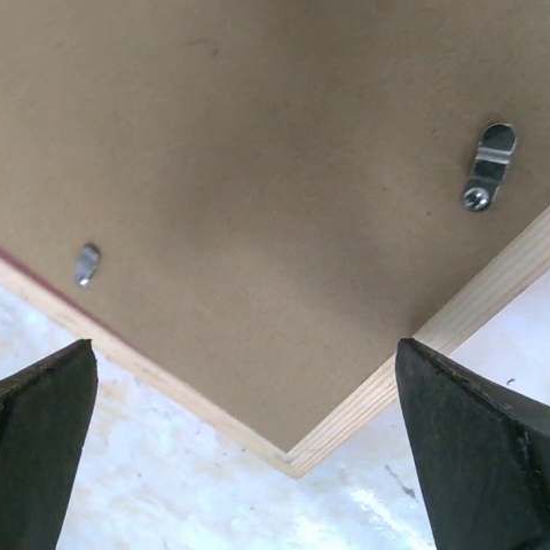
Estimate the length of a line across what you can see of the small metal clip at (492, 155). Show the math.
Real span ~ 2.3 cm
Endpoints: (473, 210), (505, 123)
Span in the image = sqrt((505 - 473)**2 + (210 - 123)**2) = 93 px
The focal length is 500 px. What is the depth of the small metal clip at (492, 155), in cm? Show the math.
Distance = focal length * real span / span in the image = 500 * 2.3 / 93 = 12.4 cm
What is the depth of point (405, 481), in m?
0.22
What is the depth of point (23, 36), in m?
0.15
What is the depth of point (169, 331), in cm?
19.5
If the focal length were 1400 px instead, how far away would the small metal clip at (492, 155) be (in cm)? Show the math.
Distance = focal length * real span / span in the image = 1400 * 2.3 / 93 = 34.6 cm
